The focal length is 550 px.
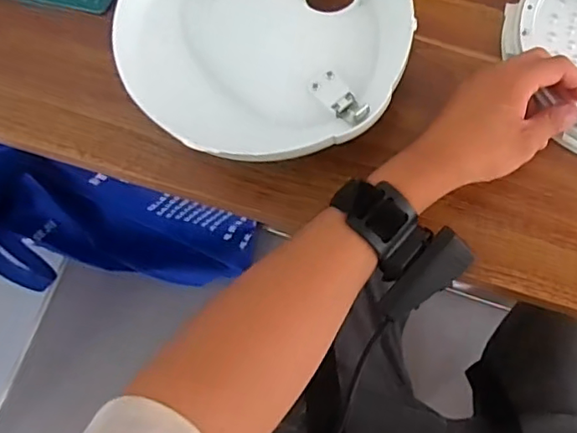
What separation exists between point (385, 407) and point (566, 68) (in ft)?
1.188

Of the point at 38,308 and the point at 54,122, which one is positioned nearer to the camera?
the point at 54,122

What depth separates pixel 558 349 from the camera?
0.576m

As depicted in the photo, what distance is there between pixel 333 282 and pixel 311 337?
35 mm

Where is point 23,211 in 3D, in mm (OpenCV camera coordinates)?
(-389, -14, 965)

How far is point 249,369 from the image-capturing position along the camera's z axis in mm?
321

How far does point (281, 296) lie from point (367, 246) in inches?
2.23

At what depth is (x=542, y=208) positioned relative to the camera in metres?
0.376

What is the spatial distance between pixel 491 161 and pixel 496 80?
5.7 cm

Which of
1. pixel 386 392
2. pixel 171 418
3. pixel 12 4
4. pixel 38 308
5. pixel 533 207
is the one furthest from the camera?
pixel 38 308

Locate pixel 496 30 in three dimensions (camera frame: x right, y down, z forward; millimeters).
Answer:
(171, -154, 421)

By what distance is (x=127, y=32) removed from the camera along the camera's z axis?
1.377 feet

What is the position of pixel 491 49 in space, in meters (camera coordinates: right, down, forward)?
(0.164, -0.136, 0.417)

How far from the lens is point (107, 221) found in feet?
3.391

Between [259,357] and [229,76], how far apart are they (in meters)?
0.220

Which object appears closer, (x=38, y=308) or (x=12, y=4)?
(x=12, y=4)

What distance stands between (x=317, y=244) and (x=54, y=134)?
0.769 ft

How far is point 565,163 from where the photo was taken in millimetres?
383

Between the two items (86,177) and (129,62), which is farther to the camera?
(86,177)

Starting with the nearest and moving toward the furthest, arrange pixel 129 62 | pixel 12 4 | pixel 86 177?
pixel 129 62, pixel 12 4, pixel 86 177

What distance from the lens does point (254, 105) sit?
17.32 inches

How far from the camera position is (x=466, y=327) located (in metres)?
1.020

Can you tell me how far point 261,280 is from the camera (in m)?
0.334
